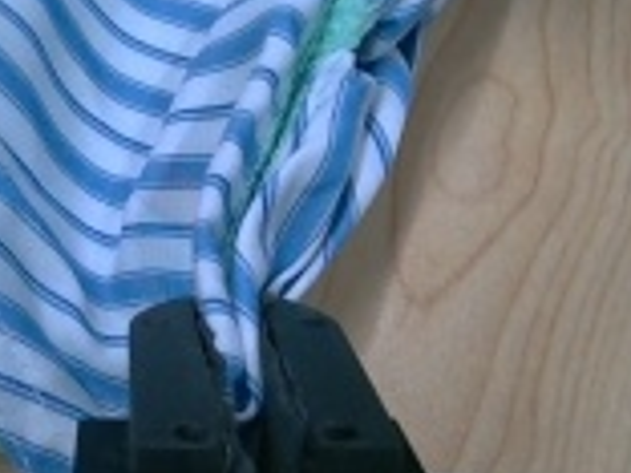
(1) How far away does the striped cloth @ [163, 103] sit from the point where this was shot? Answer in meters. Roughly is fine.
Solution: 0.13 m
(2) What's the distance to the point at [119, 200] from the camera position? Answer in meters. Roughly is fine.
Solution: 0.12 m
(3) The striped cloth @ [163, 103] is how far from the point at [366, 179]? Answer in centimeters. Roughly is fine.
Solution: 3 cm
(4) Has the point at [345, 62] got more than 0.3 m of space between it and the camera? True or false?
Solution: false
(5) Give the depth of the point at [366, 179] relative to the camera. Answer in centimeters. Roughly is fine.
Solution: 11 cm
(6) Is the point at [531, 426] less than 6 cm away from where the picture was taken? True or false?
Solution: false
